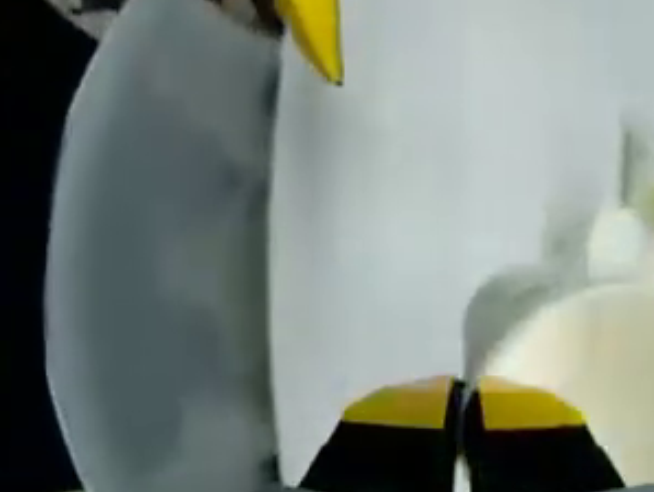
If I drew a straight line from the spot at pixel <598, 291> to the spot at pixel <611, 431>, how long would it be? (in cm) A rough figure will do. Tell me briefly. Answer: About 4 centimetres apart.
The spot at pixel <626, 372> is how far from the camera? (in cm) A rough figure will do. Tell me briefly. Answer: That's 9 centimetres.
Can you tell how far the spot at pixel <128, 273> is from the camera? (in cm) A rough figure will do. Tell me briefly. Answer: The spot at pixel <128, 273> sits about 33 centimetres away.
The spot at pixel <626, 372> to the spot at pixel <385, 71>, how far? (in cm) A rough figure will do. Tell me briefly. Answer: About 39 centimetres.
